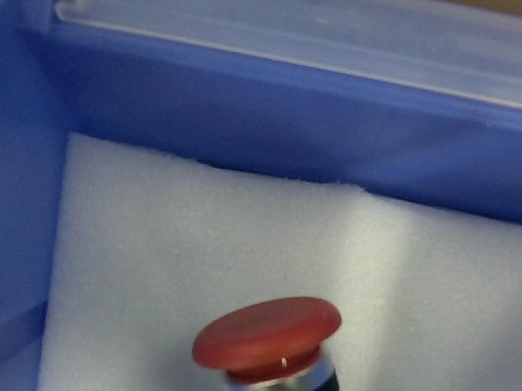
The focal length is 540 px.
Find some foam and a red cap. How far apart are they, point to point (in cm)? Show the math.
Foam: at (460, 345), depth ≈ 17.9 cm
Red cap: at (267, 341), depth ≈ 13.1 cm
Difference in the image plane ≈ 6.4 cm
Depth difference = 17.9 - 13.1 = 4.8 cm
Straight-line distance = sqrt(difference in the image plane^2 + depth difference^2) = sqrt(6.4^2 + 4.8^2) = 8.0 cm
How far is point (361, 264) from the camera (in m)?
0.174
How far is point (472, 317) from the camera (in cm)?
17.7
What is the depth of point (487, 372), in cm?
18.1
